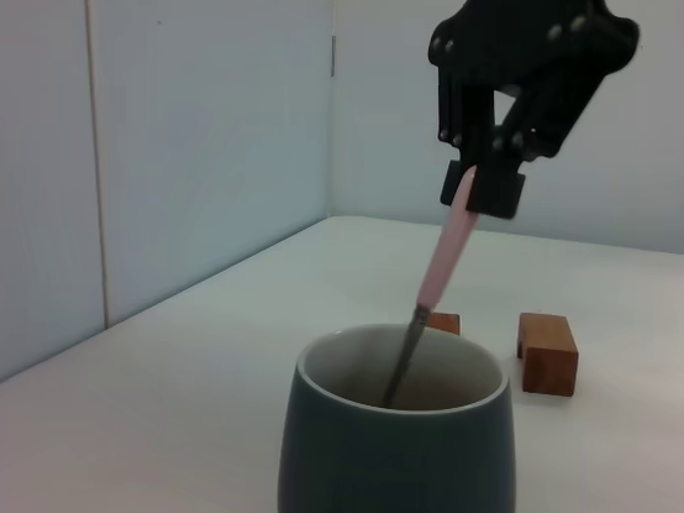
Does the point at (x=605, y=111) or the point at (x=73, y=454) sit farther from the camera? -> The point at (x=605, y=111) is farther.
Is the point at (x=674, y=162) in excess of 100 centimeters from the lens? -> no
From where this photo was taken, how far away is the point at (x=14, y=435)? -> Around 39.4 centimeters.
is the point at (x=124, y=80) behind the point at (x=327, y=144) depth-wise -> no
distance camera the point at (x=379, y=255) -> Maybe 72.9 centimeters.
